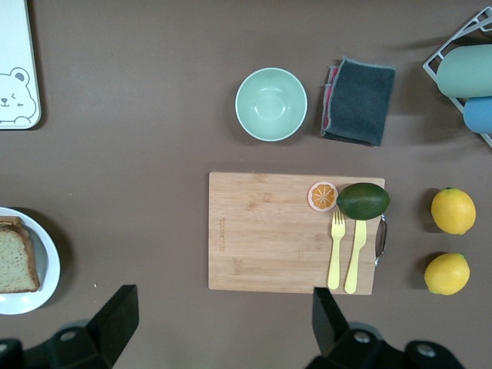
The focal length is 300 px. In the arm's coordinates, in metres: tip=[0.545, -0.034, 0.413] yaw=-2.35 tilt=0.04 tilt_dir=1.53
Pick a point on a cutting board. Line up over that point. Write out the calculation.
Cutting board: at (270, 242)
Going straight down, the gripper lands at: (246, 186)
Gap right in the picture ≈ 0.045 m
Gap up in the picture ≈ -0.110 m
Picture right, in the arm's axes = (cos(yaw), sin(yaw)) = (cos(-2.35), sin(-2.35)) = (-0.703, -0.711)
Picture up, in the arm's axes = (-sin(yaw), cos(yaw)) = (0.711, -0.703)
Move = gap right × picture right + gap up × picture up = 0.045 × (-0.703, -0.711) + (-0.110) × (0.711, -0.703) = (-0.110, 0.045) m
Goal = tip + move = (0.545, -0.034) + (-0.110, 0.045) = (0.435, 0.011) m
Length of the move = √((-0.110)² + 0.045²) = 0.119 m
Lined up already (within 0.02 m)? 0.119 ≥ 0.02, so no
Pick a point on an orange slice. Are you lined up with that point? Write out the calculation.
Orange slice: at (324, 192)
Going straight down, the gripper lands at: (246, 186)
Gap right in the picture ≈ 0.143 m
Gap up in the picture ≈ -0.011 m
Picture right, in the arm's axes = (cos(yaw), sin(yaw)) = (cos(-2.35), sin(-2.35)) = (-0.703, -0.711)
Picture up, in the arm's axes = (-sin(yaw), cos(yaw)) = (0.711, -0.703)
Move = gap right × picture right + gap up × picture up = 0.143 × (-0.703, -0.711) + (-0.011) × (0.711, -0.703) = (-0.108, -0.094) m
Goal = tip + move = (0.545, -0.034) + (-0.108, -0.094) = (0.437, -0.128) m
Length of the move = √((-0.108)² + (-0.094)²) = 0.143 m
Lined up (within 0.02 m)? 0.143 ≥ 0.02, so no
